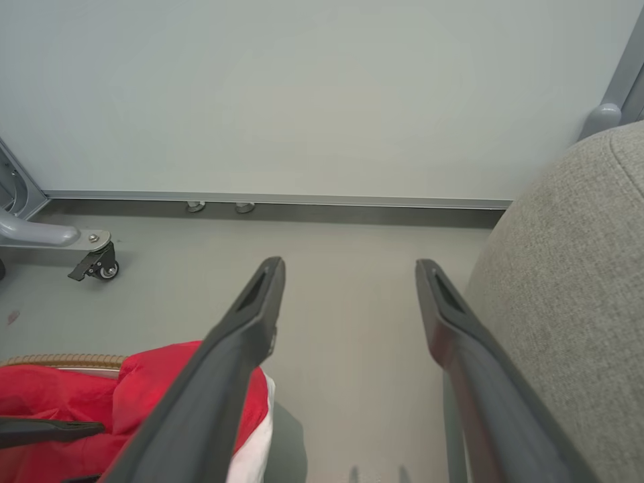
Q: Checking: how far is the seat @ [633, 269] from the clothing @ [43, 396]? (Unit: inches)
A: 16.9
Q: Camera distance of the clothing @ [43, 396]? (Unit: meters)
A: 0.291
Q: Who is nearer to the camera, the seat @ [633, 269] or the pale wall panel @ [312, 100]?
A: seat
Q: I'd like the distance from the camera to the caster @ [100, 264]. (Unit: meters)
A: 0.548
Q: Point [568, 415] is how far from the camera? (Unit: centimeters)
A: 12.9
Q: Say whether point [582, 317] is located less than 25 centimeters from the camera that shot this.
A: Yep.
